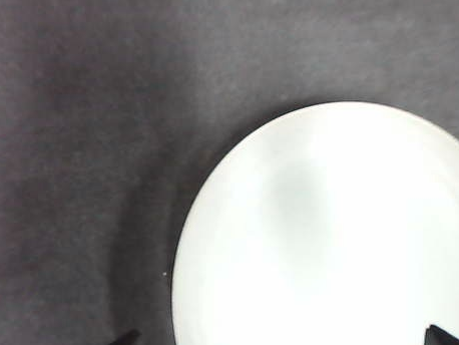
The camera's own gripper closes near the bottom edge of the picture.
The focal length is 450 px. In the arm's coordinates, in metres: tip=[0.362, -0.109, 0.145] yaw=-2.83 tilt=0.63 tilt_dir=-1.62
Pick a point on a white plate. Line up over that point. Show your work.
White plate: pixel (349, 230)
Where the gripper would land: (233, 339)
Error right in the picture ≈ 0.066 m
Error up in the picture ≈ 0.059 m
Picture right, in the arm's axes = (cos(yaw), sin(yaw)) = (cos(-2.83), sin(-2.83)) = (-0.952, -0.307)
Picture up, in the arm's axes = (-sin(yaw), cos(yaw)) = (0.307, -0.952)
Move = error right × picture right + error up × picture up = 0.066 × (-0.952, -0.307) + 0.059 × (0.307, -0.952) = (-0.045, -0.076) m
New position = tip + move = (0.362, -0.109) + (-0.045, -0.076) = (0.317, -0.185) m
Length of the move = √((-0.045)² + (-0.076)²) = 0.088 m
Already lined up (within 0.02 m)? 0.088 ≥ 0.02, so no
